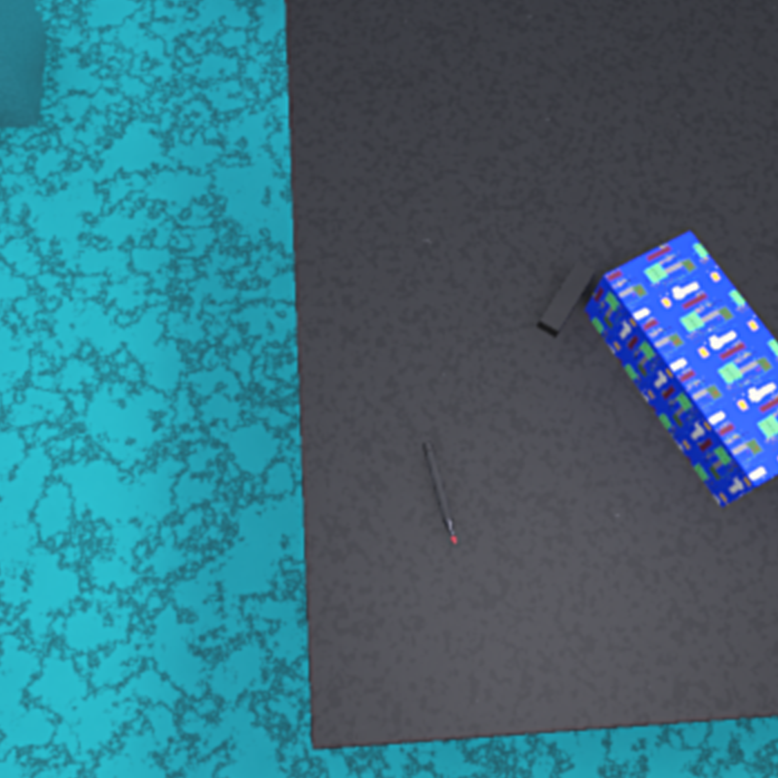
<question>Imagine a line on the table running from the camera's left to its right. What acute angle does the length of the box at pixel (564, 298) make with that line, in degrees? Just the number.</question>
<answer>58</answer>
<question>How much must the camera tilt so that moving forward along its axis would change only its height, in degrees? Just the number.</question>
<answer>20</answer>
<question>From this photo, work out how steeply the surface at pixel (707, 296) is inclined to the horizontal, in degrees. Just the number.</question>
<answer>0</answer>
